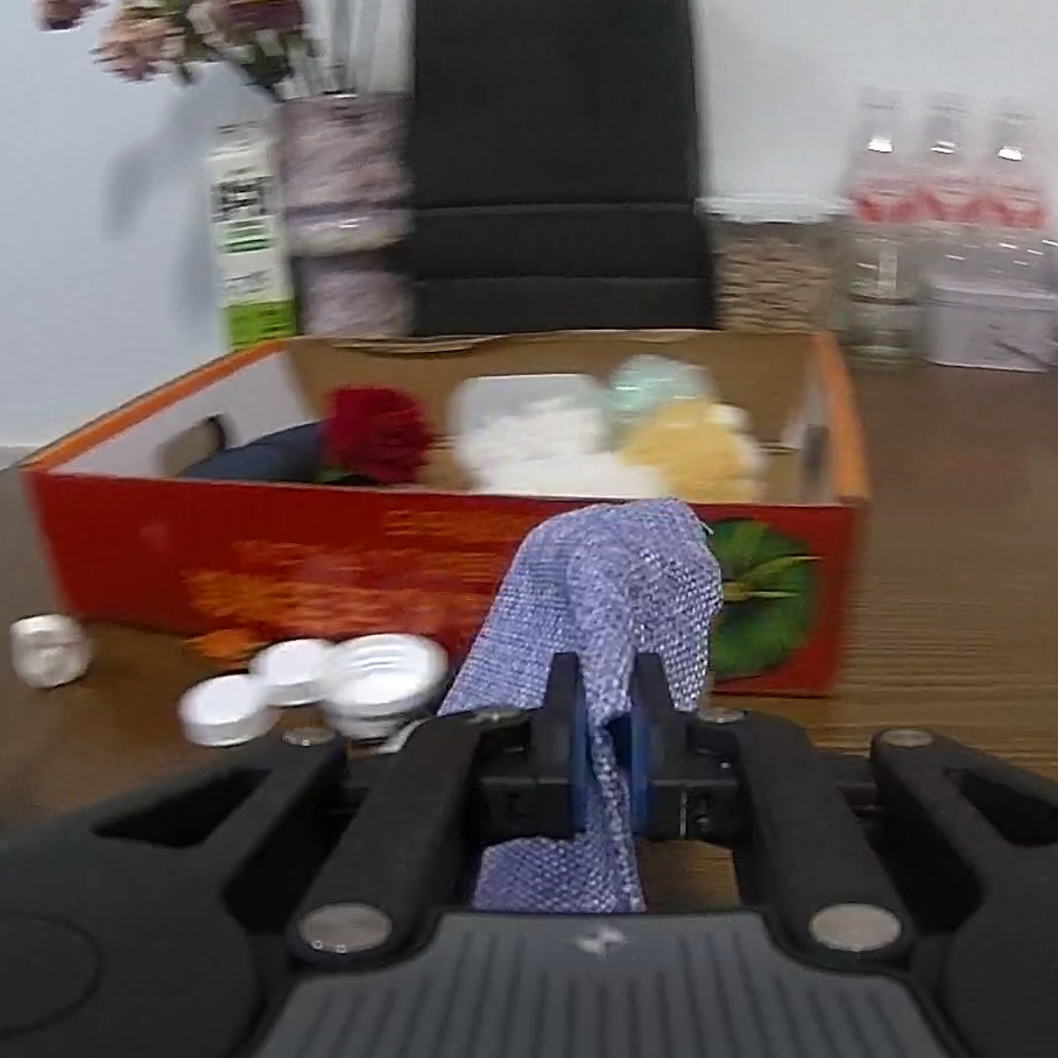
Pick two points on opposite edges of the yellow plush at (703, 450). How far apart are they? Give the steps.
Real size ≈ 5.5 cm
Endpoints: (618, 450), (757, 450)
Apparent size = 757 - 618 = 139 px
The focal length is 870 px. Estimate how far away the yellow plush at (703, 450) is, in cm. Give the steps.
Distance = focal length · real size / apparent size = 870 · 5.5 / 139 = 34.4 cm
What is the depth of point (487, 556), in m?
0.272
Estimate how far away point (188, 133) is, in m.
0.842
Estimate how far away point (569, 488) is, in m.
0.330
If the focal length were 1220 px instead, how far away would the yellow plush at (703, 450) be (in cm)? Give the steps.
Distance = focal length · real size / apparent size = 1220 · 5.5 / 139 = 48.3 cm
